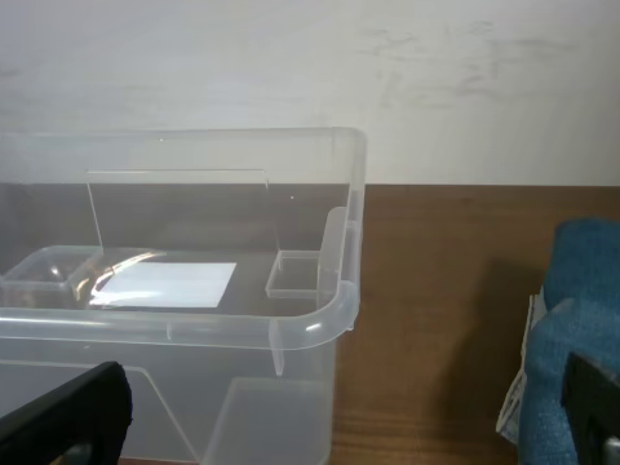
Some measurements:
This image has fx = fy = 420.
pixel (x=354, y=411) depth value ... 28.4 centimeters
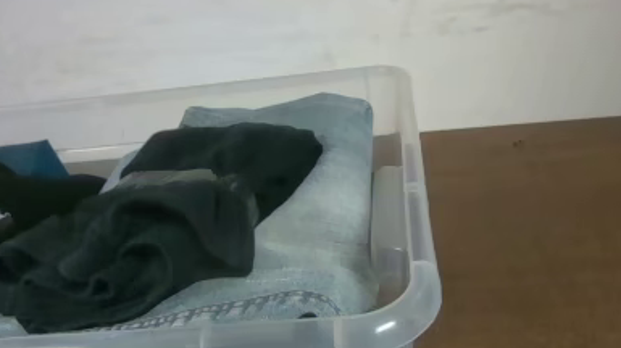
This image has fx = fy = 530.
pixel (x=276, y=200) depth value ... 28.2 centimeters
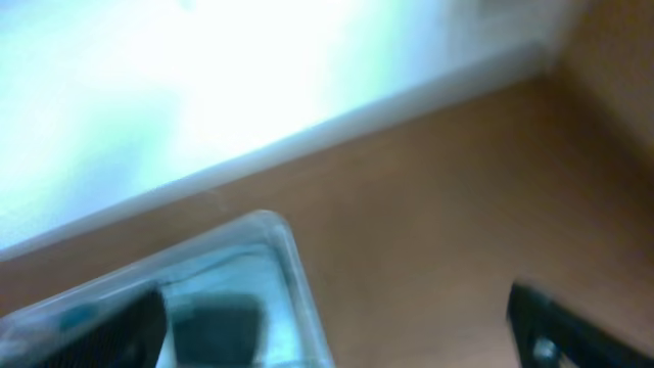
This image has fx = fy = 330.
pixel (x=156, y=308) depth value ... 8.5 centimeters
